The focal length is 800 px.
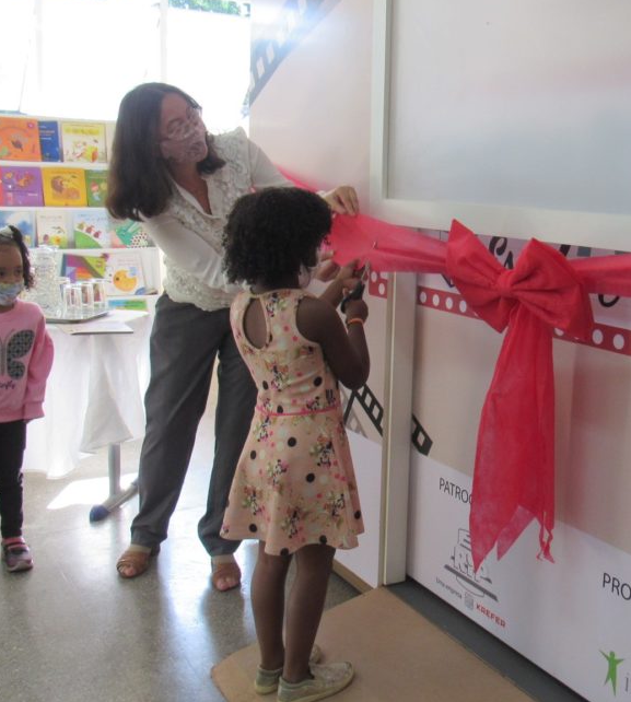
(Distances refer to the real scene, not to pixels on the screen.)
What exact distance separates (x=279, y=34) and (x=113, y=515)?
181 centimetres

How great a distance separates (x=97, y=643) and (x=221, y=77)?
5559 millimetres

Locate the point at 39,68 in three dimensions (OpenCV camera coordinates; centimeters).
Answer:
(-211, -216, 607)

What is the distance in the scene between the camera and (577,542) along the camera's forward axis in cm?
167

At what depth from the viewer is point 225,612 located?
2.29 meters

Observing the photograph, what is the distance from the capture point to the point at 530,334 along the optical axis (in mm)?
1572

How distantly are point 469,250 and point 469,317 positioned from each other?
31 centimetres

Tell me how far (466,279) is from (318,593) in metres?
0.74

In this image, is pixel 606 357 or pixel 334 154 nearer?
pixel 606 357

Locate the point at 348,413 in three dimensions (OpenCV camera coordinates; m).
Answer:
(0.10, 0.19, 2.42)

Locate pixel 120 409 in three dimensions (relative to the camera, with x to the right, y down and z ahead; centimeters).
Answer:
(-72, 22, 300)

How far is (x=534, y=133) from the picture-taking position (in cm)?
157

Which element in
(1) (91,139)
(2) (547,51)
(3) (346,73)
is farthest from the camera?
(1) (91,139)

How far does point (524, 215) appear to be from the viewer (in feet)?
5.22

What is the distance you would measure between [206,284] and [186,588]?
35.7 inches

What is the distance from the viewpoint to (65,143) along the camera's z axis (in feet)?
15.3

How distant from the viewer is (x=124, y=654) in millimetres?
2094

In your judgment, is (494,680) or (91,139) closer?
(494,680)

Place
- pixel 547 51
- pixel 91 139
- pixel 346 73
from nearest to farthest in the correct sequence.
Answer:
pixel 547 51 < pixel 346 73 < pixel 91 139

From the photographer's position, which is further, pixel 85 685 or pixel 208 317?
pixel 208 317

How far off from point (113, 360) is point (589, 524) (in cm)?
190

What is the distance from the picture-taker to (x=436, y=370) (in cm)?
204

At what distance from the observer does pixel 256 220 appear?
1.58 m
